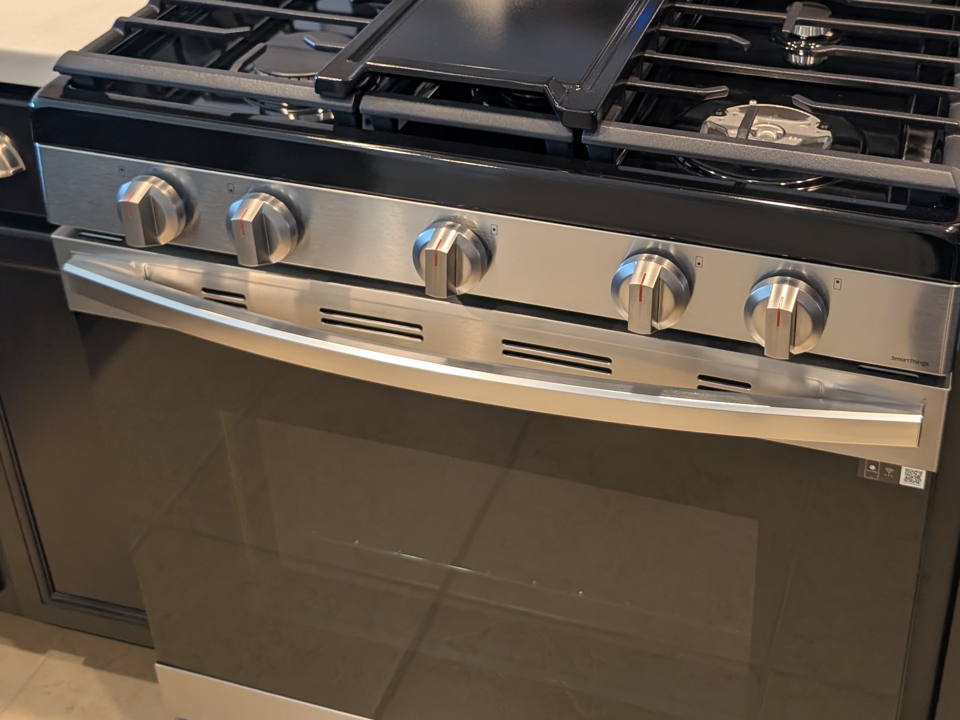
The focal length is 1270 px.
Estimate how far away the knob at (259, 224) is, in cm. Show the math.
Endpoints: (262, 192), (262, 265)
Real size ~ 5.9 cm
Size in the image = 265 - 192 = 73 px
Distance from the camera = focal length * real size / size in the image = 1270 * 5.9 / 73 = 102.6 cm
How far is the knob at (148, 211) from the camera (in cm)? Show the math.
Endpoints: (153, 174), (153, 246)
Real size ~ 5.9 cm
Size in the image = 246 - 174 = 72 px
Distance from the camera = focal length * real size / size in the image = 1270 * 5.9 / 72 = 104.1 cm
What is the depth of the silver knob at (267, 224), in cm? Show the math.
Endpoints: (255, 191), (255, 266)
Real size ~ 6.0 cm
Size in the image = 266 - 191 = 75 px
Distance from the camera = focal length * real size / size in the image = 1270 * 6.0 / 75 = 101.6 cm
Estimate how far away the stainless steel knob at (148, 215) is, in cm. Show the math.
Endpoints: (152, 174), (152, 246)
Real size ~ 5.9 cm
Size in the image = 246 - 174 = 72 px
Distance from the camera = focal length * real size / size in the image = 1270 * 5.9 / 72 = 104.1 cm
